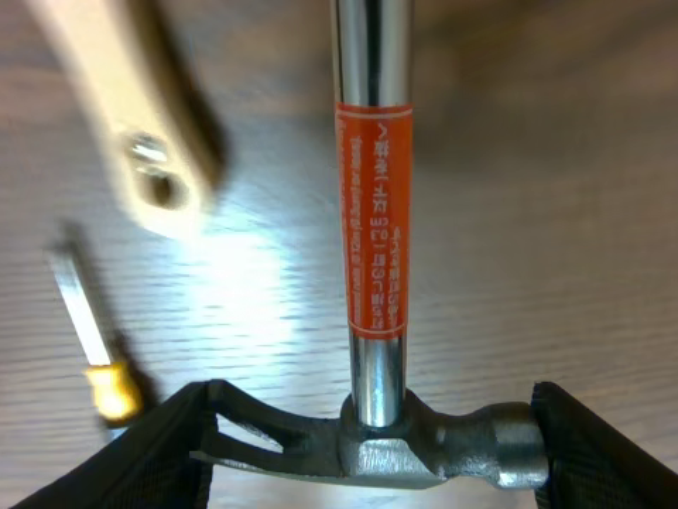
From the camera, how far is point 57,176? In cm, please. 15.2 cm
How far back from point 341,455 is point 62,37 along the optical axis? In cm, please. 3.0 cm
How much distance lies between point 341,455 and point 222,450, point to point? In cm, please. 2.3 cm
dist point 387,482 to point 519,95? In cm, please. 11.2 cm
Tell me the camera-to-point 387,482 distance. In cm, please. 8.9 cm
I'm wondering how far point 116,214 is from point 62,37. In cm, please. 5.6 cm
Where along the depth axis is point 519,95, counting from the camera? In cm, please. 13.4 cm
